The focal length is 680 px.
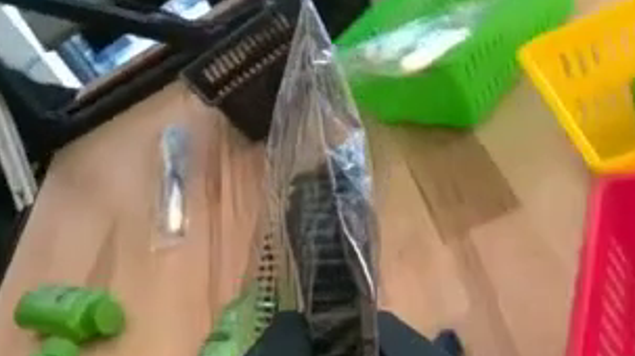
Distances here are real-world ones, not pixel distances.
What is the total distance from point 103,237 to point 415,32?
30.5 cm

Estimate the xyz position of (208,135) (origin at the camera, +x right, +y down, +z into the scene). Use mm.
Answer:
(-97, -37, 600)

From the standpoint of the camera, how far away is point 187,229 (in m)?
0.492

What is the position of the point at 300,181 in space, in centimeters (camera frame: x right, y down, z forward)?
(-0.3, 0.1, 10.4)

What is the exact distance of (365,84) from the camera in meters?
0.438

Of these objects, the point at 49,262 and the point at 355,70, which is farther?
the point at 49,262

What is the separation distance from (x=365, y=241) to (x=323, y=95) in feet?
0.085

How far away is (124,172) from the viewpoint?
0.633 meters

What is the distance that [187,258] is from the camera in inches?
18.13

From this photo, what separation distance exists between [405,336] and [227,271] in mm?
339

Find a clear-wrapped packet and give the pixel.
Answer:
(315, 210)

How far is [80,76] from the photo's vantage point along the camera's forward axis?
0.879 metres

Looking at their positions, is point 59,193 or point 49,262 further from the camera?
point 59,193

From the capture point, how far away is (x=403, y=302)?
0.330 m

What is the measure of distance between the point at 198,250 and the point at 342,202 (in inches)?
14.73

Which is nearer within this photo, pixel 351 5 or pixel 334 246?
pixel 334 246

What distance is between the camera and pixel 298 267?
9.9cm

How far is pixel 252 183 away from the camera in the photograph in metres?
0.495
